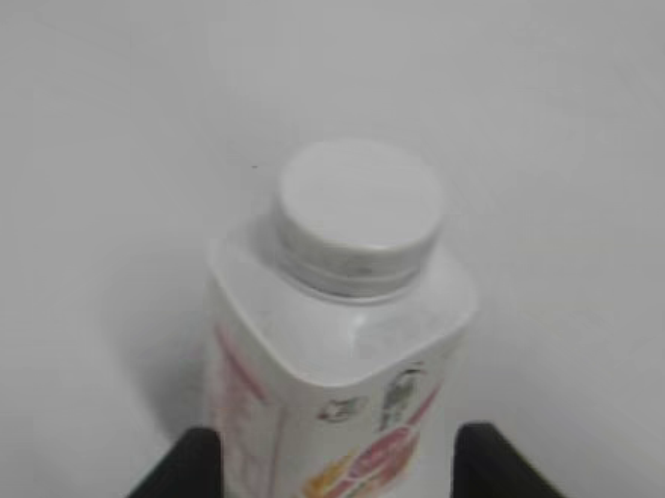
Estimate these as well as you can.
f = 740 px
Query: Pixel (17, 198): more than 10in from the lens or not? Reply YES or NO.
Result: YES
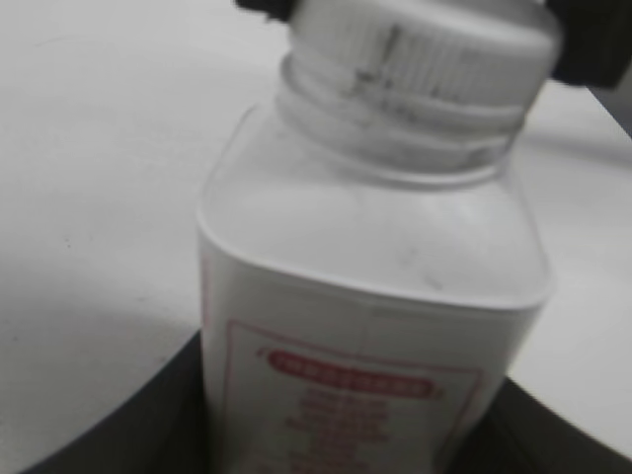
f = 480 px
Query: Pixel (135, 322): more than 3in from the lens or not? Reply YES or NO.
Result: YES
